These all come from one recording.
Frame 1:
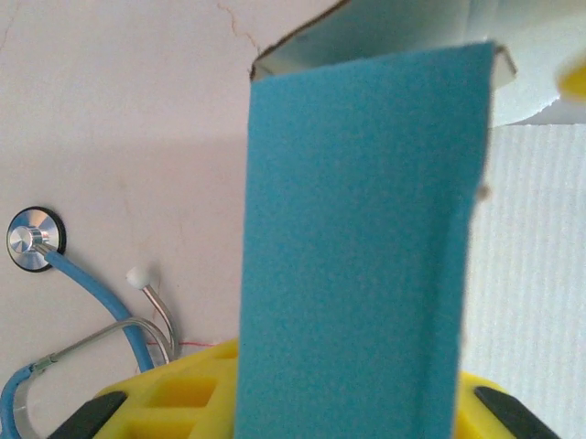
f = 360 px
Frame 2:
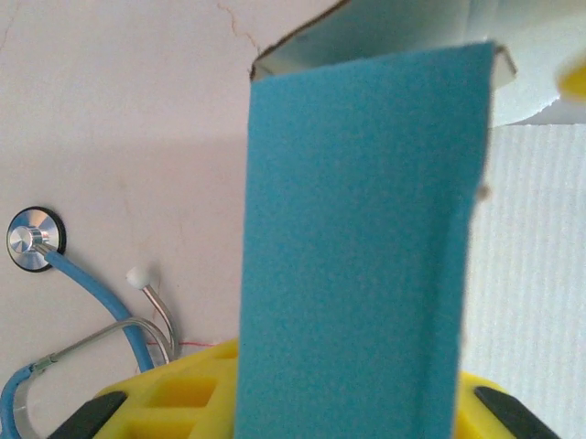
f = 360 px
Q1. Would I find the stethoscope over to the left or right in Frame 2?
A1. Left

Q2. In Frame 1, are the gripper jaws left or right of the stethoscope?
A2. Right

